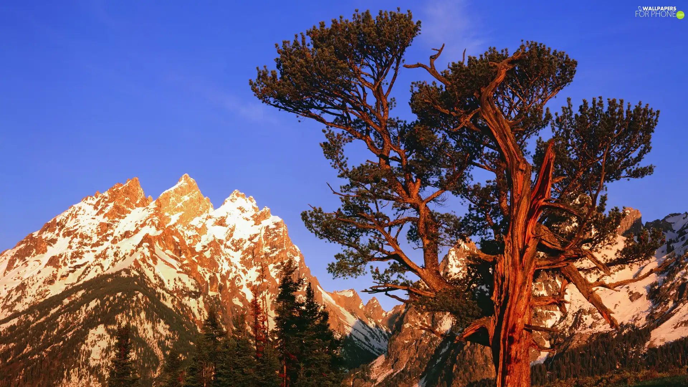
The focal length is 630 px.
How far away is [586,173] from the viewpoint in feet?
73.4

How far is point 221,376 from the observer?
68.8 m

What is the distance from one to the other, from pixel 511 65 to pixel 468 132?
9.21 feet

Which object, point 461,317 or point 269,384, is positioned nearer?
point 461,317

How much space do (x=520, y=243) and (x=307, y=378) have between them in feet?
120

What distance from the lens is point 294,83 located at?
23000mm

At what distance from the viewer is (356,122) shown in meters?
23.5

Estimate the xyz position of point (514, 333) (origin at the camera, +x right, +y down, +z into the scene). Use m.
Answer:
(5.15, 4.22, 19.05)

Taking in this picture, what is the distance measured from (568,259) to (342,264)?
741cm

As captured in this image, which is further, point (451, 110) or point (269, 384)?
point (269, 384)

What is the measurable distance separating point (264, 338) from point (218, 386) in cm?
1869

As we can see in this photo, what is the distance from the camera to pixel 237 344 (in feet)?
230

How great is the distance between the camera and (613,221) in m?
21.3

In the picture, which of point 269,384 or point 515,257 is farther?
point 269,384

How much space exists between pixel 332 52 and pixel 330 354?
4646cm

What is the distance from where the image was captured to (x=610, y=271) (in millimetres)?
21844

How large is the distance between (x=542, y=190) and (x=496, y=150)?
142 inches

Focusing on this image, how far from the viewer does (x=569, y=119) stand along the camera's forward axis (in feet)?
74.0

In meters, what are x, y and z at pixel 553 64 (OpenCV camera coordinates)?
(7.54, -4.66, 22.73)

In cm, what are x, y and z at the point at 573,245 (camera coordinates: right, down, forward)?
(740, 167, 2031)

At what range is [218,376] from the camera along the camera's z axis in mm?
71562
